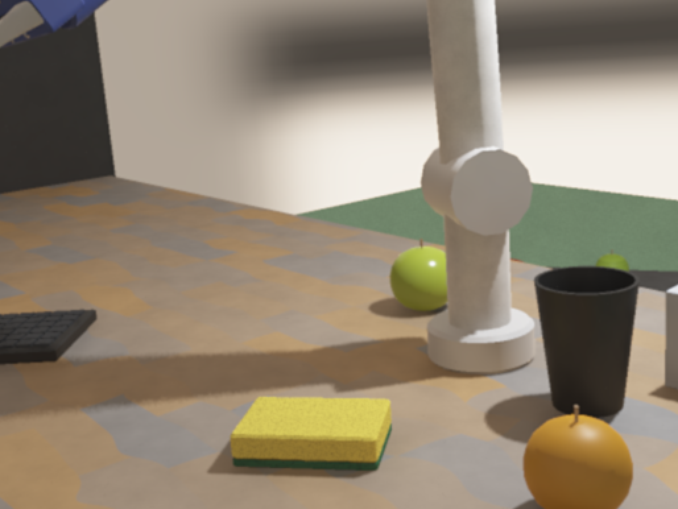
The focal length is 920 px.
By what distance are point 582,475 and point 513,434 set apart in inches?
5.99

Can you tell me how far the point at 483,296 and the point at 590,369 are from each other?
0.139m

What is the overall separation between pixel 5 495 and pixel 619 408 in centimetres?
46.0

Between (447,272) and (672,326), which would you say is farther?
(447,272)

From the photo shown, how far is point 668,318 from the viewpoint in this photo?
740 mm

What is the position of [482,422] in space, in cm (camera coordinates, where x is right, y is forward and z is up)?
(11.1, 71.7, -13.0)

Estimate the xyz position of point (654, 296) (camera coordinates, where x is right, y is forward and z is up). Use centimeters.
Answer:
(33.8, 98.7, -4.5)

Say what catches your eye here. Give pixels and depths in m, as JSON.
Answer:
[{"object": "cup", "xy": [587, 335], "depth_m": 0.686}, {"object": "sponge", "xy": [313, 434], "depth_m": 0.660}]

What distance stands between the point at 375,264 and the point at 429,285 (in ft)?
0.799

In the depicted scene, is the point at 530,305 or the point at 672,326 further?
the point at 530,305

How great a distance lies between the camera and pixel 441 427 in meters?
0.714

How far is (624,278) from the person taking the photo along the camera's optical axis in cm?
72.4

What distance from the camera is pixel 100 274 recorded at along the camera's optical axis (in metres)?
1.250

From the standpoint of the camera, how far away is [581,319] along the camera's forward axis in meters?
0.683

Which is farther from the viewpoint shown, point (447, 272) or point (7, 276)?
point (7, 276)

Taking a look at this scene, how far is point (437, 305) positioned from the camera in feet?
3.204

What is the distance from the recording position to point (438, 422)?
2.372ft

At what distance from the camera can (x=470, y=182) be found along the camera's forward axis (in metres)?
0.769
